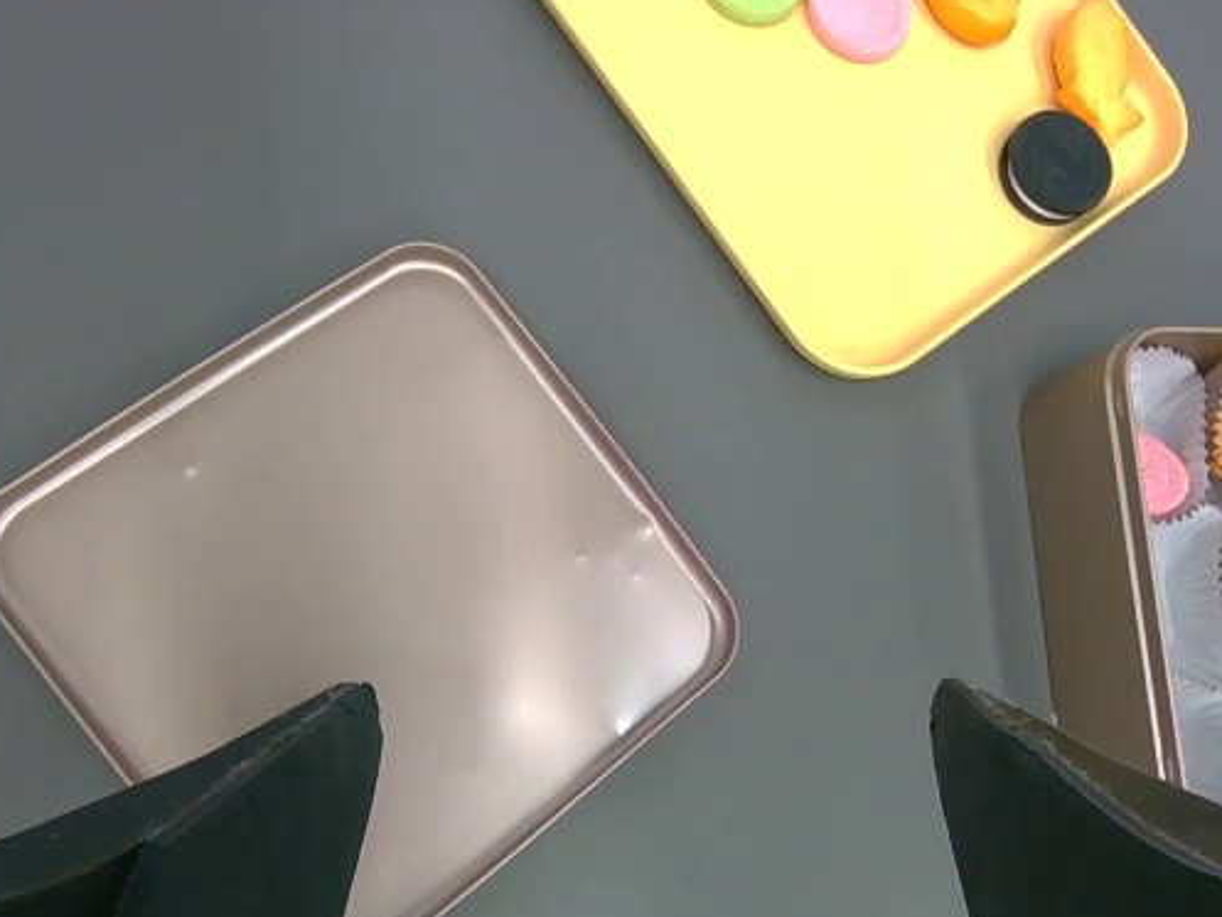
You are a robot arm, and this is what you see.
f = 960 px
Q1. To grasp the black cookie, what opening width is needed? [m] Answer in JSON.
A1. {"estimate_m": 0.05}

Q2. Ranking the tin lid and the black cookie by distance from the camera, which comes out farther? Answer in JSON.
A2. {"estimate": "black cookie"}

Q3. What distance is there between the tin lid seen at column 340, row 606 and the black cookie seen at column 1058, row 163? [m] Answer in JSON.
A3. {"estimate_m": 0.33}

